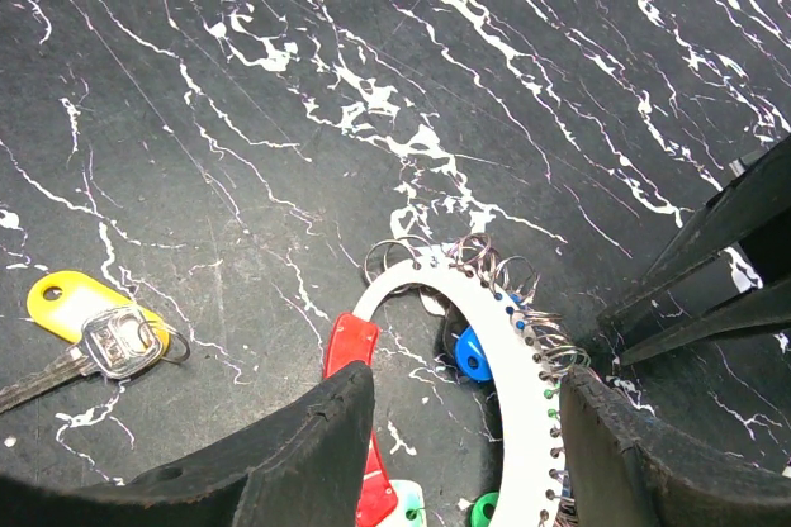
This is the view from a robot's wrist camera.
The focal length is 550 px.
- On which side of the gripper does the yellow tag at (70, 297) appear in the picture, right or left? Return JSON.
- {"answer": "left"}
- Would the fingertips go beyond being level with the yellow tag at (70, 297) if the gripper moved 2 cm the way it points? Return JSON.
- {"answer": false}
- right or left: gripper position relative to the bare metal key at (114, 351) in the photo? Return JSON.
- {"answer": "right"}
